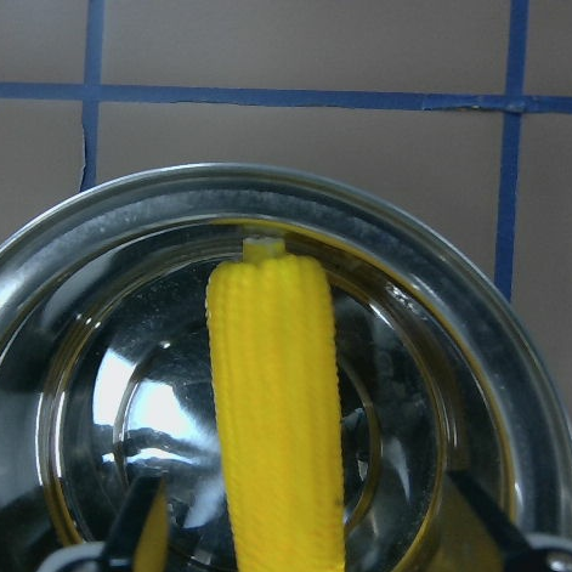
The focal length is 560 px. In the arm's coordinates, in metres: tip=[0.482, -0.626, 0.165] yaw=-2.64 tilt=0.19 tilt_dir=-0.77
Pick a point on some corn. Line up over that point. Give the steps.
Corn: at (277, 413)
Going straight down, the gripper lands at: (301, 446)
Gap right in the image ≈ -0.010 m
Gap up in the image ≈ 0.013 m
Image right, in the arm's axes = (cos(yaw), sin(yaw)) = (cos(-2.64), sin(-2.64)) = (-0.877, -0.481)
Image up, in the arm's axes = (-sin(yaw), cos(yaw)) = (0.481, -0.877)
Move = gap right × image right + gap up × image up = -0.010 × (-0.877, -0.481) + 0.013 × (0.481, -0.877) = (0.015, -0.007) m
New position = tip + move = (0.482, -0.626) + (0.015, -0.007) = (0.497, -0.633) m
Length of the move = √(0.015² + (-0.007)²) = 0.017 m
Lined up before the move (within 0.02 m)? 0.017 < 0.02, so yes
